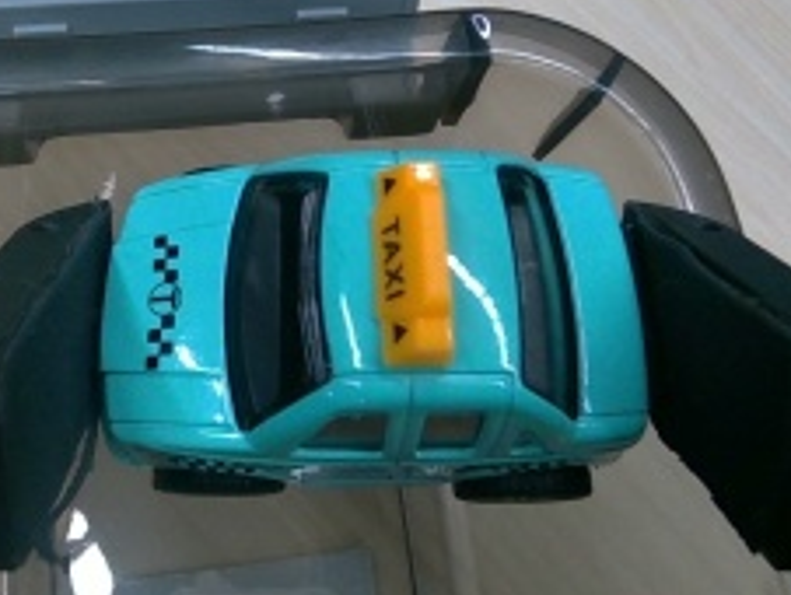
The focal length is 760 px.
### What's the span of the orange roof sign along its longest direction, in centimeters? No need to be exact. Don't use digits.
two centimetres

### Any idea how far the orange roof sign near (x=421, y=267) is from the grey latch near (x=173, y=5), in centimeters? No need to be exact. Don't use digits.
eight centimetres

### How far into the scene is the grey latch, counting from the camera, in centimeters? No need to be exact. Don't use digits.
fourteen centimetres

